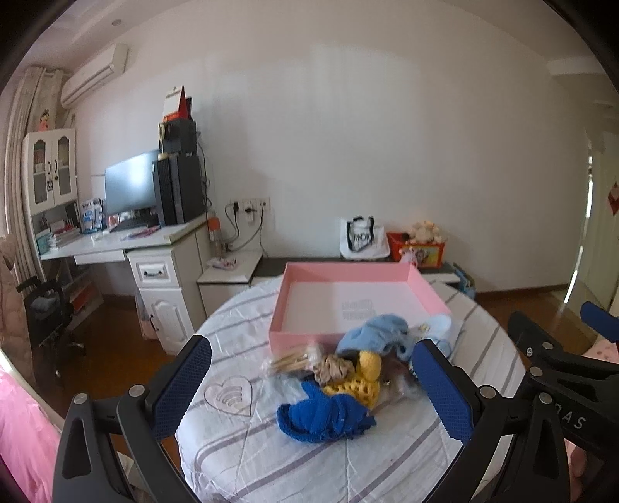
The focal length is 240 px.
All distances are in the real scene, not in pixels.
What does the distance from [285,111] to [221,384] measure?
1.451 metres

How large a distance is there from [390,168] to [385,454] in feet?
4.649

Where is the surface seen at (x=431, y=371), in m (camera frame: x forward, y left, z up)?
(0.087, -0.053, -0.042)

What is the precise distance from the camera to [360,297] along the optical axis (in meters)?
0.498

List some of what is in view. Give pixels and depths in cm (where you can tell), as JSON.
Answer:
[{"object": "striped white quilt", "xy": [294, 461]}, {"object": "beige scrunchie", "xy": [333, 368]}, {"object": "white desk", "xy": [128, 244], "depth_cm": 112.8}, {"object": "light blue cloth", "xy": [381, 333]}, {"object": "empty pink tray", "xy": [360, 298], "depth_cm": 49.5}, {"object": "clear packet", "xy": [294, 358]}]

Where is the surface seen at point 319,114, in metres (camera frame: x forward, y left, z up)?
(1.213, -0.075, 0.919)

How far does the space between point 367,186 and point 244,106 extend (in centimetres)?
92.2

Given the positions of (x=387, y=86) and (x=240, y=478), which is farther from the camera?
(x=387, y=86)

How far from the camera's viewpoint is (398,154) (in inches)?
49.05

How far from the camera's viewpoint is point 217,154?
1401mm

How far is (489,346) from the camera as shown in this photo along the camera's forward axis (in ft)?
1.014

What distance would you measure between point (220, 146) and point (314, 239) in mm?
881

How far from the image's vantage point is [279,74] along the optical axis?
1.123 metres

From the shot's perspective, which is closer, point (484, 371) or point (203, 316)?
point (484, 371)

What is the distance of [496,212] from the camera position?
4.107ft

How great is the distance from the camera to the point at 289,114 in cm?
123.6

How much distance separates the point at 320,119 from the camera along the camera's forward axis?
1226 mm

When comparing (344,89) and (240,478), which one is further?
(344,89)
